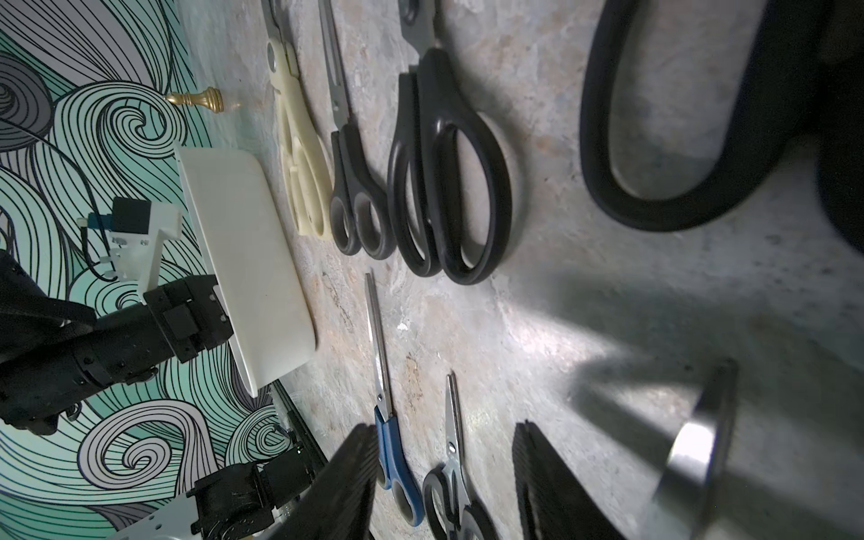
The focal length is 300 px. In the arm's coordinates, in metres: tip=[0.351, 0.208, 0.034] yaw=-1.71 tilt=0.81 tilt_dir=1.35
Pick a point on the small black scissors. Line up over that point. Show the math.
Small black scissors: pixel (436, 113)
Going straight down, the gripper lands at: (508, 380)
Gap right in the image ≈ -0.030 m
Gap up in the image ≈ 0.088 m
Image right, in the arm's axes = (cos(yaw), sin(yaw)) = (cos(-1.71), sin(-1.71)) = (-0.139, -0.990)
Image up, in the arm's axes = (-sin(yaw), cos(yaw)) = (0.990, -0.139)
Move = gap right * image right + gap up * image up = -0.030 * (-0.139, -0.990) + 0.088 * (0.990, -0.139) = (0.091, 0.017) m
Goal = tip + move = (0.351, 0.208) + (0.091, 0.017) = (0.442, 0.225) m
Distance to move = sqrt(0.091^2 + 0.017^2) = 0.093 m
Lined up before the move (within 0.02 m)? 0.093 >= 0.02, so no
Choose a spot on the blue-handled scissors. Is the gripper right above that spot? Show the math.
Blue-handled scissors: pixel (394, 465)
Going straight down, the gripper lands at: (508, 380)
Gap right in the image ≈ -0.077 m
Gap up in the image ≈ -0.120 m
Image right, in the arm's axes = (cos(yaw), sin(yaw)) = (cos(-1.71), sin(-1.71)) = (-0.139, -0.990)
Image up, in the arm's axes = (-sin(yaw), cos(yaw)) = (0.990, -0.139)
Move = gap right * image right + gap up * image up = -0.077 * (-0.139, -0.990) + (-0.120) * (0.990, -0.139) = (-0.108, 0.093) m
Goal = tip + move = (0.351, 0.208) + (-0.108, 0.093) = (0.243, 0.301) m
Distance to move = sqrt((-0.108)^2 + 0.093^2) = 0.143 m
Lined up (within 0.02 m)? 0.143 >= 0.02, so no
